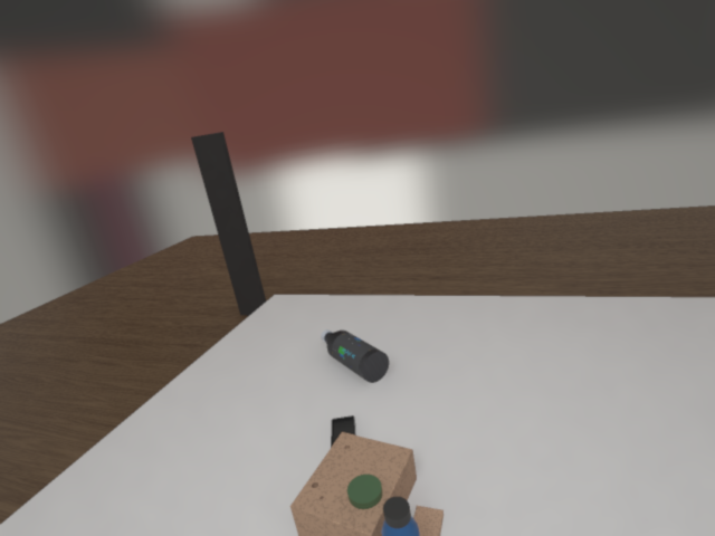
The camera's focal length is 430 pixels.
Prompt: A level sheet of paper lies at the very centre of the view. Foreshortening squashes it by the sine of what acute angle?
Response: roughly 20 deg

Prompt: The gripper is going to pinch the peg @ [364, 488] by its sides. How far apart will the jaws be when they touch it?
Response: roughly 2in

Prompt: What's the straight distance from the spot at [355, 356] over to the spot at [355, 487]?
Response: roughly 13in

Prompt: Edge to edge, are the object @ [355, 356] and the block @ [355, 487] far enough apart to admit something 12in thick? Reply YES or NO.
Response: NO

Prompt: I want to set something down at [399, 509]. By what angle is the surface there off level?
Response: roughly 0 deg

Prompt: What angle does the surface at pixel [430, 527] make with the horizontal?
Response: roughly 0 deg

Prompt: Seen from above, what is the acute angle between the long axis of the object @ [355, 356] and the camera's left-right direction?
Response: roughly 55 deg

